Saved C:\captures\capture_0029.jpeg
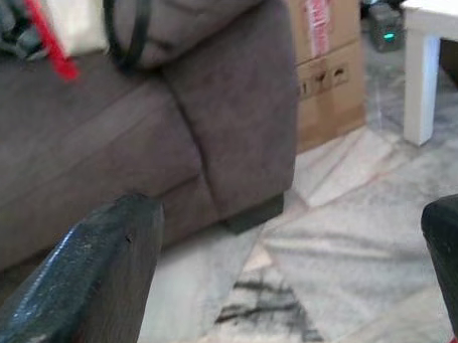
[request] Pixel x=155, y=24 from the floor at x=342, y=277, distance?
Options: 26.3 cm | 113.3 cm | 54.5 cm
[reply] 54.5 cm
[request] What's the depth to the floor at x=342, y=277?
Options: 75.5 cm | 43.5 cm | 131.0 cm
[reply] 75.5 cm
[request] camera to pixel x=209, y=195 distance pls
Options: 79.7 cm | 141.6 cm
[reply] 79.7 cm
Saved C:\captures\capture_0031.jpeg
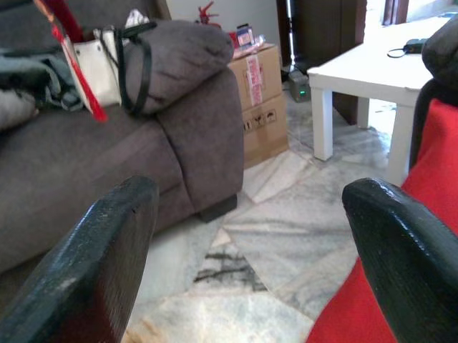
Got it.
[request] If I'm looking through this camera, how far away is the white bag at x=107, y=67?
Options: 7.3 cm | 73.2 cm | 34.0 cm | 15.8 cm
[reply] 73.2 cm
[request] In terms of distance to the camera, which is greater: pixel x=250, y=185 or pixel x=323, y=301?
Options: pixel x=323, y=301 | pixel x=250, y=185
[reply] pixel x=250, y=185
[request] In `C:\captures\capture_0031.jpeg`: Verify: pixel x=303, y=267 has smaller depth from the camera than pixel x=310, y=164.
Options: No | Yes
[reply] Yes
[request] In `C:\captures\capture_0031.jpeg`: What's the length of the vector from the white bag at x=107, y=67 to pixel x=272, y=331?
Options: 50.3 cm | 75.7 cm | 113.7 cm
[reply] 75.7 cm
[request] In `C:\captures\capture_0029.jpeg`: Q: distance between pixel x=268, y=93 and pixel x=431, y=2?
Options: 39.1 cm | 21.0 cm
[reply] 39.1 cm
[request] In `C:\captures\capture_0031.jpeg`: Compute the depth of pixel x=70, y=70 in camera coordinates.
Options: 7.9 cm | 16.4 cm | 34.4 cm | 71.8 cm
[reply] 71.8 cm
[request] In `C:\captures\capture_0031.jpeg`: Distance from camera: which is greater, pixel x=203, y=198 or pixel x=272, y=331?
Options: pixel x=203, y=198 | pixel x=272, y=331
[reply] pixel x=203, y=198
